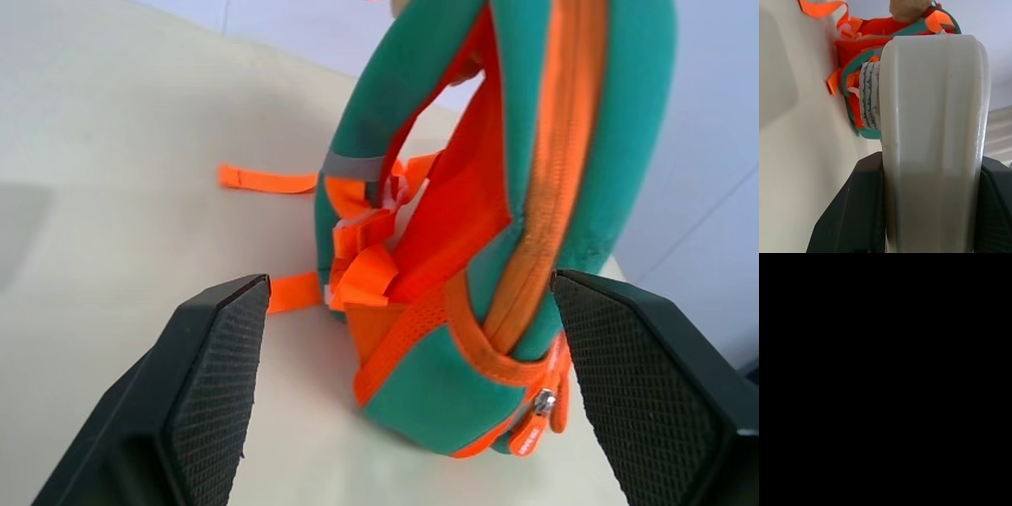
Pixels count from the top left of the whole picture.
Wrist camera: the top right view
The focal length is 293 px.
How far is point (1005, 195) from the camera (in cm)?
6.7
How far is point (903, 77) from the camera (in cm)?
7.4
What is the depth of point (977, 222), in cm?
8.0
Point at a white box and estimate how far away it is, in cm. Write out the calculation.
Pixel: (935, 162)
Edge pixels: (885, 172), (980, 172)
Size in pixels = 980 - 885 = 95 px
Real size ≈ 2.5 cm
Distance from the camera = focal length * real size / size in pixels = 293 * 2.5 / 95 = 7.7 cm
